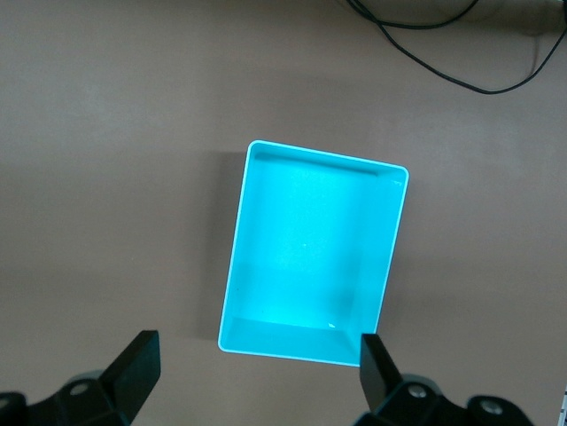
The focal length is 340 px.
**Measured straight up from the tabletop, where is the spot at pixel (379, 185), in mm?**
21 mm.

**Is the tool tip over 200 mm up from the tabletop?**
Yes.

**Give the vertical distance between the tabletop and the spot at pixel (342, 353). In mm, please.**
72 mm.

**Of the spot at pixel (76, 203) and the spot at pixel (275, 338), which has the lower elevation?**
The spot at pixel (76, 203).

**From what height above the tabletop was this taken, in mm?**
597 mm.

